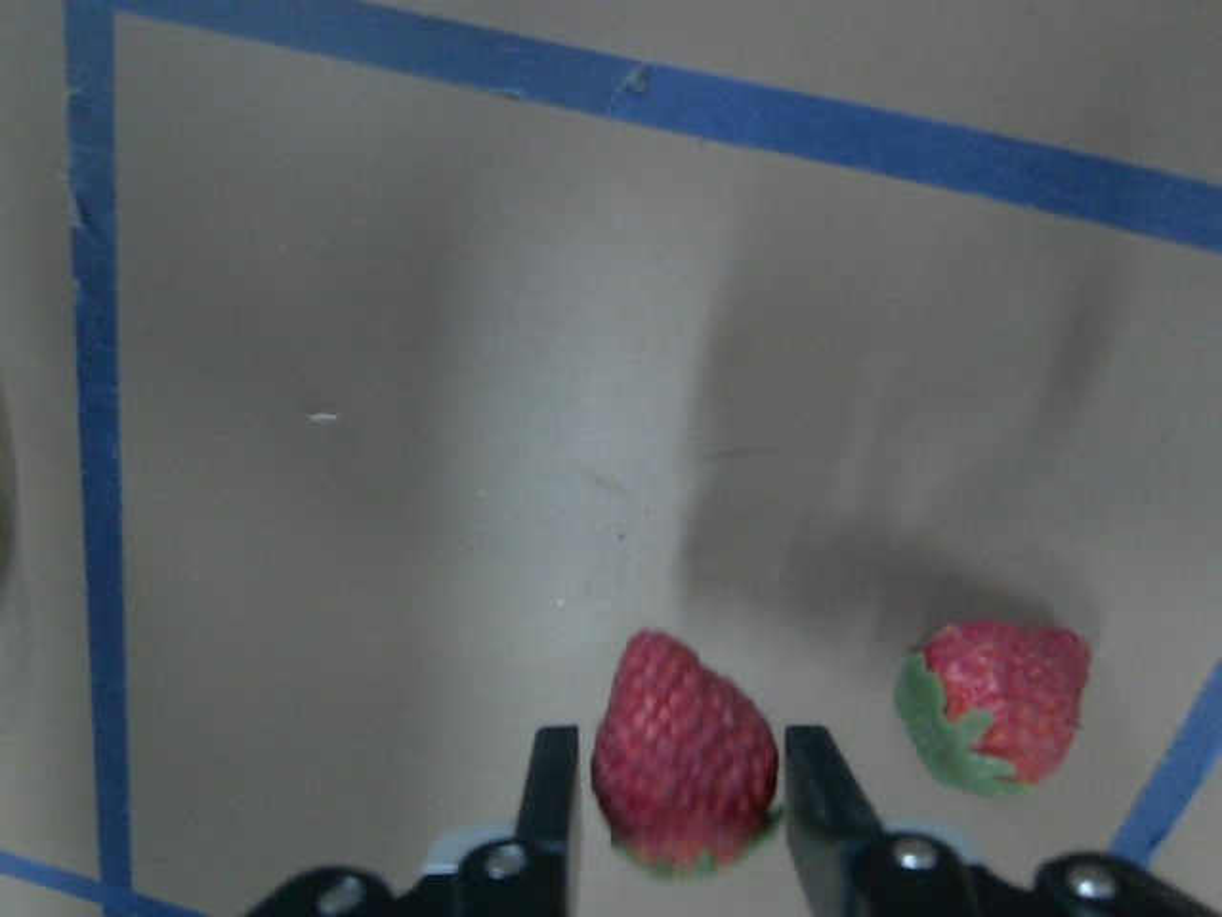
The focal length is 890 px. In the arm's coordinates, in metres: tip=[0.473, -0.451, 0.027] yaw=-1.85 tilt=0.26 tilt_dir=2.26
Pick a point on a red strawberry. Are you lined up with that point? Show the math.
Red strawberry: at (684, 749)
Where the gripper would land: (681, 780)
Error right in the image ≈ 0.002 m
Error up in the image ≈ 0.021 m
Image right, in the arm's axes = (cos(yaw), sin(yaw)) = (cos(-1.85), sin(-1.85)) = (-0.276, -0.961)
Image up, in the arm's axes = (-sin(yaw), cos(yaw)) = (0.961, -0.276)
Move = error right · image right + error up · image up = 0.002 · (-0.276, -0.961) + 0.021 · (0.961, -0.276) = (0.020, -0.008) m
Goal = tip + move = (0.473, -0.451) + (0.020, -0.008) = (0.493, -0.459) m
Length of the move = √(0.020² + (-0.008)²) = 0.022 m
Lined up (within 0.02 m)? 0.022 ≥ 0.02, so no
